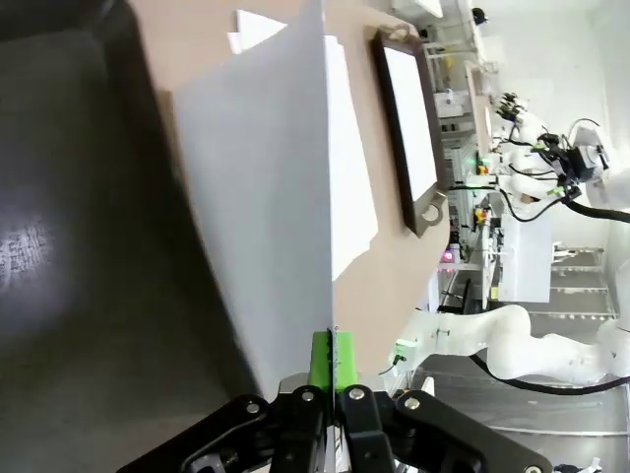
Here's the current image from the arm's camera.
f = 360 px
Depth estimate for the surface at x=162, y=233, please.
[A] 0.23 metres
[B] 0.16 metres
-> [A]
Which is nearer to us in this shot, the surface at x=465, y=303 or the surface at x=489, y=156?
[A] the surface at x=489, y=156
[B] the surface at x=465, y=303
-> [A]
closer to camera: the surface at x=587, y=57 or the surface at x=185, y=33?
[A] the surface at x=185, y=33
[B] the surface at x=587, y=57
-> [A]
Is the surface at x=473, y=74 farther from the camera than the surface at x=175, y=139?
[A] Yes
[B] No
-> [A]
